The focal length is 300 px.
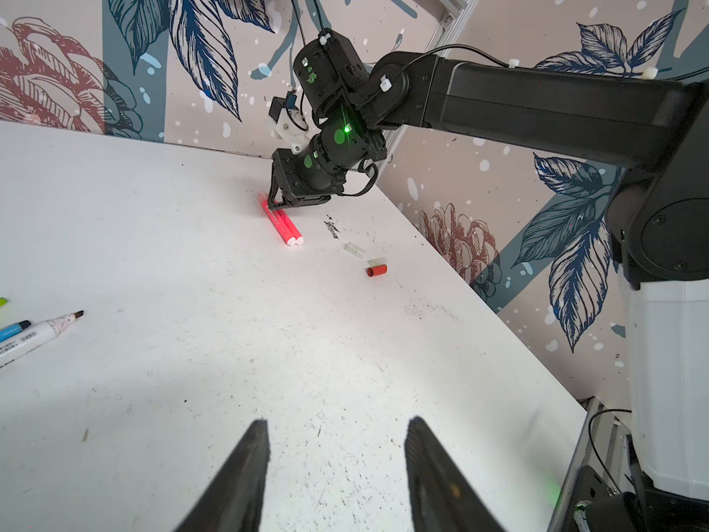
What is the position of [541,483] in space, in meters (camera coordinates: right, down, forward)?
(0.237, 0.259, 0.404)

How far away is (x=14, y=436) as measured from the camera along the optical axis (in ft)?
0.62

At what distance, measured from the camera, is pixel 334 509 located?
26.3cm

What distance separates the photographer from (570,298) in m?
0.63

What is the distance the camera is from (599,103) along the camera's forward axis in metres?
0.23

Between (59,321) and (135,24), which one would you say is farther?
(135,24)

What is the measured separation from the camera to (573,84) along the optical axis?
0.783ft

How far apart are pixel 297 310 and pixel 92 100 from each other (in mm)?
443

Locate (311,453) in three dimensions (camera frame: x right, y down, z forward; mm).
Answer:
(-41, 164, 282)

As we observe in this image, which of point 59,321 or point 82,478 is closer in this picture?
point 82,478

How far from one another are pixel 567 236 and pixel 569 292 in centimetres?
10.4

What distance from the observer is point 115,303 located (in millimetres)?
280

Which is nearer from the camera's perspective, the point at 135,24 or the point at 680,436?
the point at 680,436

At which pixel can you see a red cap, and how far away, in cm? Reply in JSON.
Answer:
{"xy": [376, 271], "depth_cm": 53.1}

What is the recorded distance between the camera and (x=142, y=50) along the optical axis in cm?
43.4

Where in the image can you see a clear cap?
(354, 249)

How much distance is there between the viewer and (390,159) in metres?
0.89

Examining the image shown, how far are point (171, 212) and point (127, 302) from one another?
0.15m

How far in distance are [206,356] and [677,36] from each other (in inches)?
31.03
